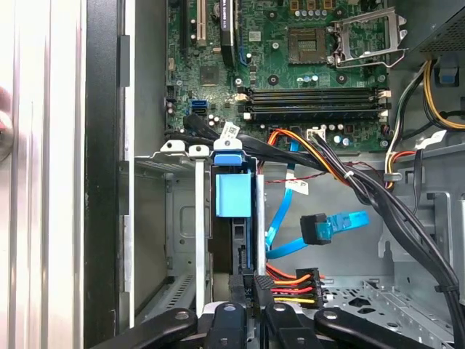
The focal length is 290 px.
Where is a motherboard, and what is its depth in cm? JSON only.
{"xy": [249, 65], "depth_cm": 32.2}
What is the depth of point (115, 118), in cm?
16.5
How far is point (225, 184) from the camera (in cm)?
17.6
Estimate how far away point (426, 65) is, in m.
0.30
